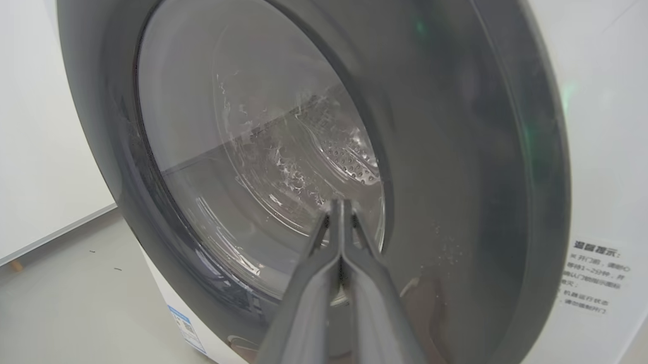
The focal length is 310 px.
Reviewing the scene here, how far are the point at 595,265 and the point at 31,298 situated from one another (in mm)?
1014

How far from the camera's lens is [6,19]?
70.4 centimetres

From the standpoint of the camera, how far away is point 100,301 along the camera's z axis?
2.290 feet

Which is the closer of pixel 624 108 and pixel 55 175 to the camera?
pixel 624 108

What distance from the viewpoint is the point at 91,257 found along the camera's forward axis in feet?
2.733

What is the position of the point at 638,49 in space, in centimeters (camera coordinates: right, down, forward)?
(11.3, -4.8, 10.4)

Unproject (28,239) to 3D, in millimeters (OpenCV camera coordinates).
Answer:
(-808, 157, 824)

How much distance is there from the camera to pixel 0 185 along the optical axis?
75.1cm

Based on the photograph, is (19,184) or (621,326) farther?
(19,184)

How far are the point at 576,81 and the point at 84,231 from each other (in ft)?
3.860

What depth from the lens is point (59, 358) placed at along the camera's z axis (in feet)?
1.877

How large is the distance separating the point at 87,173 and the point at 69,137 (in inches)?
4.61

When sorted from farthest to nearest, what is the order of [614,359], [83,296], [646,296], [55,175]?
[55,175] → [83,296] → [614,359] → [646,296]

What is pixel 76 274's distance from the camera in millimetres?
775

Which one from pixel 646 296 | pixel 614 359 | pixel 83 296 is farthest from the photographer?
pixel 83 296

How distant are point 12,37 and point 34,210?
1.450ft

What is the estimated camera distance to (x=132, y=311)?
2.212ft

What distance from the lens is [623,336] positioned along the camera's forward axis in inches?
5.73

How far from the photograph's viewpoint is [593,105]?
117 millimetres

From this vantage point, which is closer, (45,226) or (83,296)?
(83,296)

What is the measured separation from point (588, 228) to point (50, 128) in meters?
1.075

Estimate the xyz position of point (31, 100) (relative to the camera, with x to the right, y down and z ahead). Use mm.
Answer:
(-733, -204, 752)

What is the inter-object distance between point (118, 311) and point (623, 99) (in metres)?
0.856
